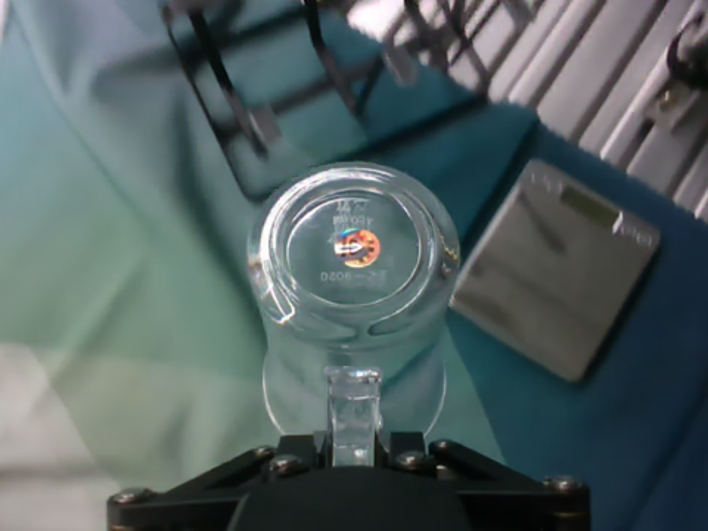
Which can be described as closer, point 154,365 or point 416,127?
point 154,365

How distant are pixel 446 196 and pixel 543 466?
0.640ft

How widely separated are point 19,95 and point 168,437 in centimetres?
27.1

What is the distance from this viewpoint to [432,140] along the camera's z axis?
1.593 feet

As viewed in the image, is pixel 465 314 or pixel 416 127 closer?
pixel 465 314

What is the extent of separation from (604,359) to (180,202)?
31.1cm

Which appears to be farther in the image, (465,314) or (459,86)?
(459,86)

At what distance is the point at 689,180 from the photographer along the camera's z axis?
1.609 ft

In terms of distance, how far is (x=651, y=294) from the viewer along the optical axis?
1.537 ft

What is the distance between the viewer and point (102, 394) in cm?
44.8

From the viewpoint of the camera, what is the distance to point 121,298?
1.516 ft

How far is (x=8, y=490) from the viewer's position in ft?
1.427

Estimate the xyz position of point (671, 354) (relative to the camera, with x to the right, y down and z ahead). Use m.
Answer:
(0.220, 0.062, 0.461)

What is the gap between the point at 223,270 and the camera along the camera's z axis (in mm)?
461

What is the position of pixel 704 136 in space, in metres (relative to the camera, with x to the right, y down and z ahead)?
(0.262, -0.097, 0.498)

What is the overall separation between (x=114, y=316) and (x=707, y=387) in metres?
0.409

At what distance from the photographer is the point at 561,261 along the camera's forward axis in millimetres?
461

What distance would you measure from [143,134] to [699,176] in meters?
0.403

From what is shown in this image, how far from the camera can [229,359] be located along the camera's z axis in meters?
0.452

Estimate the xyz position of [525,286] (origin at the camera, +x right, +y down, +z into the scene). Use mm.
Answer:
(118, 15, 457)

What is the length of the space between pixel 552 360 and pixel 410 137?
0.186 m
